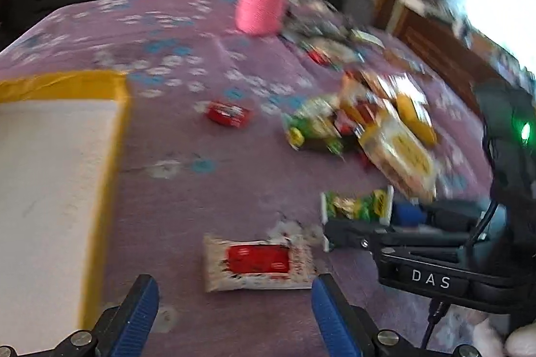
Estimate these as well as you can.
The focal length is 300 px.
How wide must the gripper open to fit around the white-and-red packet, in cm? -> roughly 3.2 cm
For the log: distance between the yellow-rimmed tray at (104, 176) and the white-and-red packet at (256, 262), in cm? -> roughly 10.8 cm
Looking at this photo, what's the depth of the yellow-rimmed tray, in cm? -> roughly 16.6 cm
